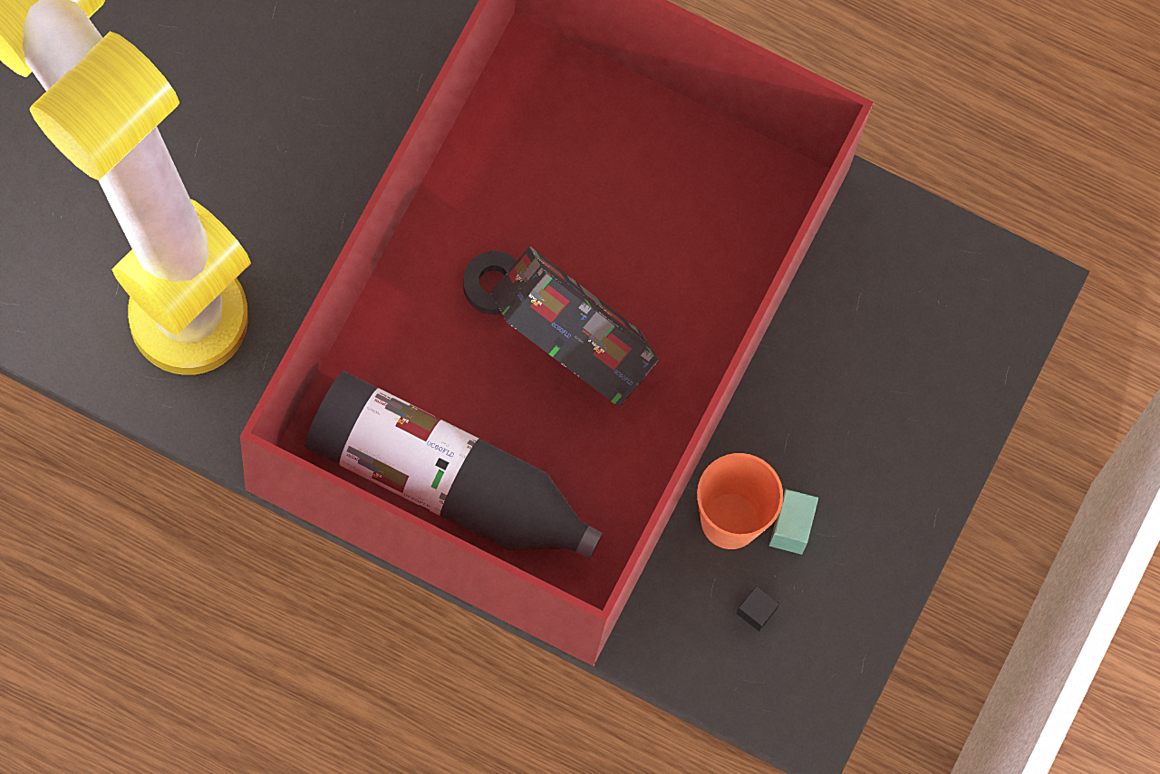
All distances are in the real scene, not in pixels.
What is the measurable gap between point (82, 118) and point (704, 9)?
155.6 centimetres

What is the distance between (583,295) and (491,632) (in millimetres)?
853

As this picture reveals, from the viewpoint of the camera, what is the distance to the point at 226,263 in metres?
4.073

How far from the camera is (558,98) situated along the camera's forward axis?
4361mm

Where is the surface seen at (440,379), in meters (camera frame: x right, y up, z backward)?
(-0.144, 0.008, -4.273)

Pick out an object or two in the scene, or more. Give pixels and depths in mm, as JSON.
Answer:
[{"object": "box", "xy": [574, 326], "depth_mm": 4158}]

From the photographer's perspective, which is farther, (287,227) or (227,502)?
(227,502)

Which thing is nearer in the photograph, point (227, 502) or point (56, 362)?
point (56, 362)

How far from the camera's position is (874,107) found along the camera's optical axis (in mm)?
5141

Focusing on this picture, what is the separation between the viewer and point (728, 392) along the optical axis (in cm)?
415.4

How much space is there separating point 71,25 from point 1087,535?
4.493ft

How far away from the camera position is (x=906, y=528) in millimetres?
4261

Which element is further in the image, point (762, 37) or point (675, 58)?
point (762, 37)

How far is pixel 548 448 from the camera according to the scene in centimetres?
426.0

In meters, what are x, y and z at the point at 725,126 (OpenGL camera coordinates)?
(0.154, 0.275, -4.363)

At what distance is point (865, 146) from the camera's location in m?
5.127

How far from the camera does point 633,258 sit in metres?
4.319

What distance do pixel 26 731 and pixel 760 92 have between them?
126.6 centimetres
